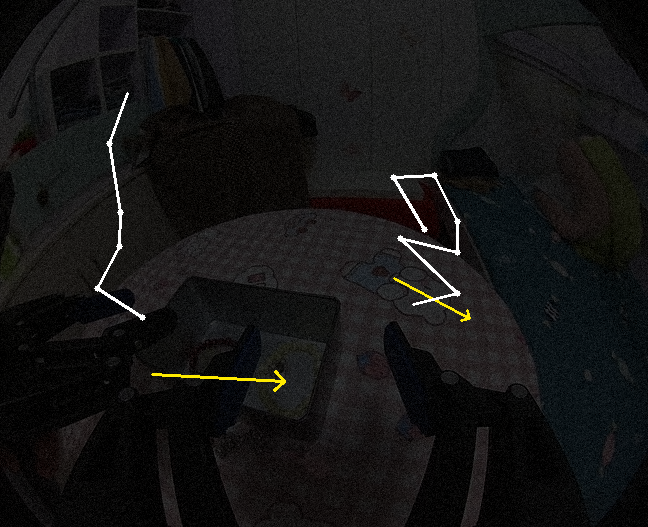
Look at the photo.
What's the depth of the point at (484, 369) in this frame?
Roughly 184 millimetres
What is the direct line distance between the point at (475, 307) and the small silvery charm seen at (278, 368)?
Roughly 217 millimetres
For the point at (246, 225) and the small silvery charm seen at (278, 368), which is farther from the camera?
The point at (246, 225)
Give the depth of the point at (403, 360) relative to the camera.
Roughly 90 millimetres
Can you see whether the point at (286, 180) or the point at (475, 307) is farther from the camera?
The point at (286, 180)
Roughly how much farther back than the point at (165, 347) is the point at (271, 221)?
Roughly 226 millimetres
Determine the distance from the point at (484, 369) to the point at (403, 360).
Roughly 164 millimetres
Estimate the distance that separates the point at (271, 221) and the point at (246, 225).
Roughly 45 millimetres
